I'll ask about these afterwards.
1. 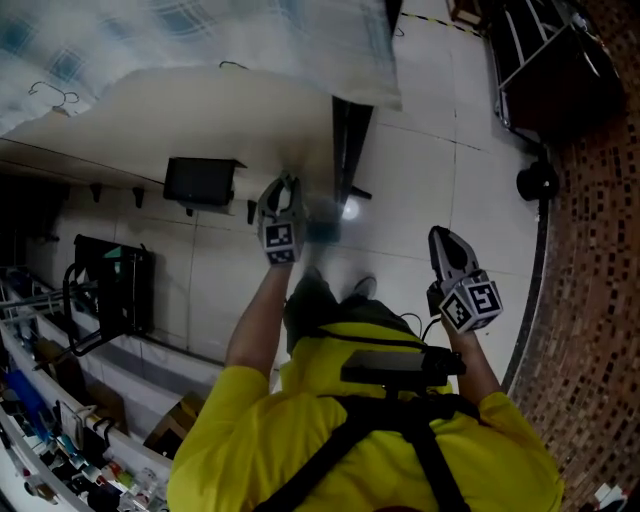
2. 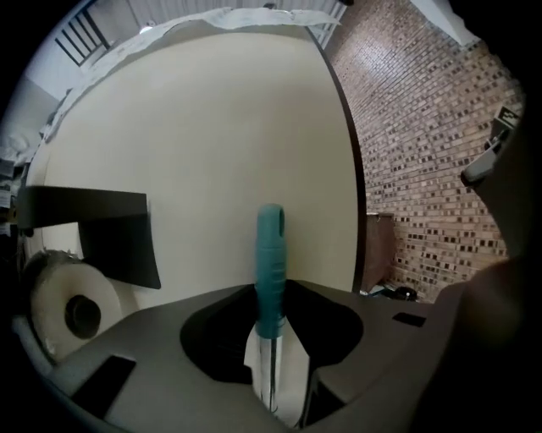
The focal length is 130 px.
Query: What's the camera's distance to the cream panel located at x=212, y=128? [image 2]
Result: 9.9 centimeters
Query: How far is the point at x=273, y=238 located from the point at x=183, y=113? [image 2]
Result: 15.4 centimeters
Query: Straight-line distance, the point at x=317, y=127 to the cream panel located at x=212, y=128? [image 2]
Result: 10.6 centimeters
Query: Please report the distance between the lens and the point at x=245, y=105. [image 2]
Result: 10.4 centimeters
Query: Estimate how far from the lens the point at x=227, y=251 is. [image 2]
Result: 10.2 centimeters
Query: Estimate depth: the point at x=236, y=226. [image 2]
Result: 10.3 centimeters
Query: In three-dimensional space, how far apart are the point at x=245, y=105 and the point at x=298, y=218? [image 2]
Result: 12.6 centimeters
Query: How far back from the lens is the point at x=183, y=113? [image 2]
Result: 9.5 centimeters
